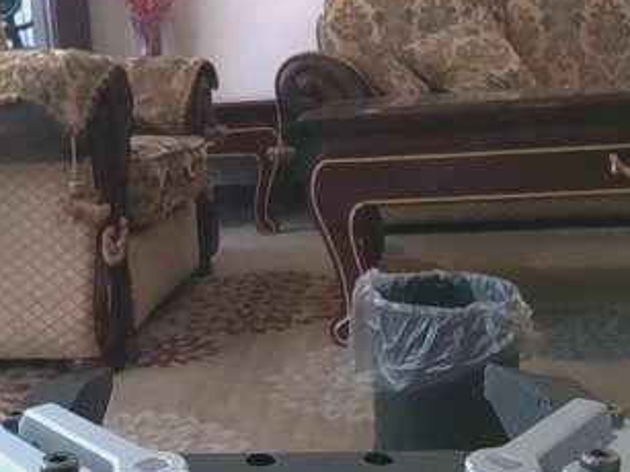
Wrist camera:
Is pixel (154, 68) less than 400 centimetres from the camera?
Yes.
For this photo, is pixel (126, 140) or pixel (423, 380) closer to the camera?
Pixel (423, 380).
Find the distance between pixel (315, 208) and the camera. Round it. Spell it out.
One hundred seventy-seven centimetres.
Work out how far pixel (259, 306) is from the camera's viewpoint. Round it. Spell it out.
Two hundred seventeen centimetres.
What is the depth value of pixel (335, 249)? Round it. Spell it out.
One hundred seventy-eight centimetres.
